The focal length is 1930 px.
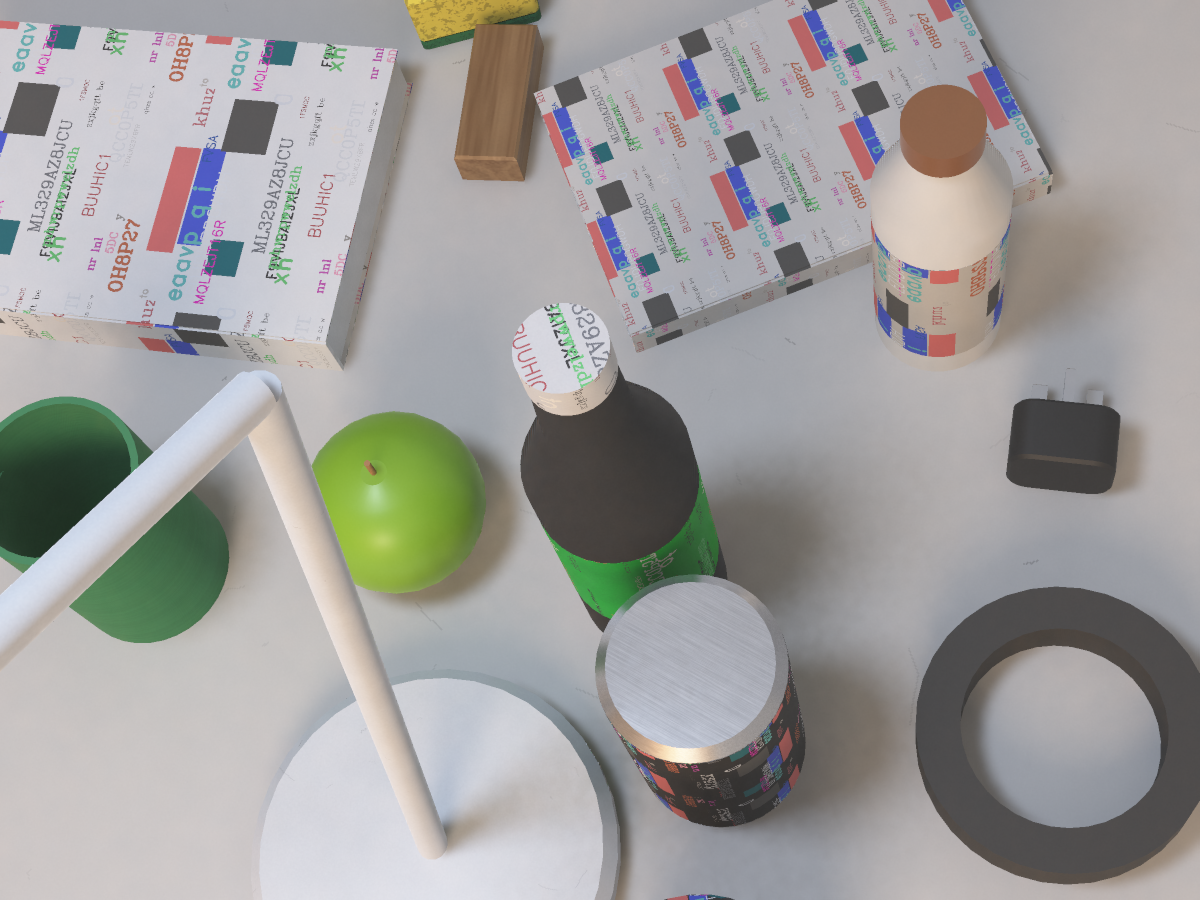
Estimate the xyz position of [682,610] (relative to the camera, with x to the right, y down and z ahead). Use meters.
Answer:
(0.028, 0.055, 0.659)

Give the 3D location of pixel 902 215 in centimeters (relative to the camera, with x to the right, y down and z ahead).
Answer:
(11.0, -8.6, 70.5)

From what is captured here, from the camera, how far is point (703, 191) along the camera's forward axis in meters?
0.836

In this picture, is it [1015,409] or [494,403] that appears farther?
[494,403]

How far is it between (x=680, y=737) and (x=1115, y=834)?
0.587 ft

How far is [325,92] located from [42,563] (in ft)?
1.596

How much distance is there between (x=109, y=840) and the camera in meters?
0.787

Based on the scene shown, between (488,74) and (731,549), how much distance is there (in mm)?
247

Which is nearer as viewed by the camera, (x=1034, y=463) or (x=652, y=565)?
(x=652, y=565)

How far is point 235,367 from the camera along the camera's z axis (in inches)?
33.81

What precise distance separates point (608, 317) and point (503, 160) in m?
0.086

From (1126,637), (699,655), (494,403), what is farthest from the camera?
(494,403)

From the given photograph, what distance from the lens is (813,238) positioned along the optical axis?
0.820m

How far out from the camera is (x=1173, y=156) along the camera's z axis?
0.829 m

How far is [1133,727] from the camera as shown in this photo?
0.743 meters

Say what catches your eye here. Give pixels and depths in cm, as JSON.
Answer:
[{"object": "charger", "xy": [1063, 441], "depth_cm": 75.3}]

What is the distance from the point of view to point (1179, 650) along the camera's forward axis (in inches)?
28.61

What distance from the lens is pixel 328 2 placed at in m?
0.925
